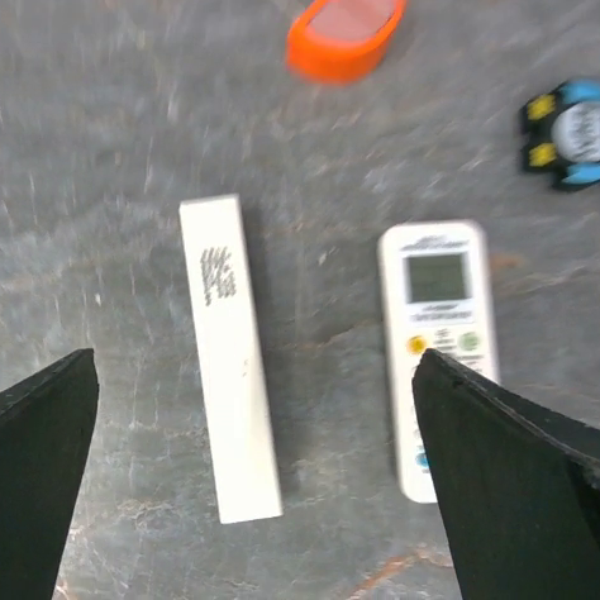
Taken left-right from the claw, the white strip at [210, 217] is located two centimetres left.
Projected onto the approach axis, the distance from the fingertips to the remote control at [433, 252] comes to ten centimetres.
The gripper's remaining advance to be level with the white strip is eleven centimetres.
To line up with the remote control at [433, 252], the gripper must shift right.
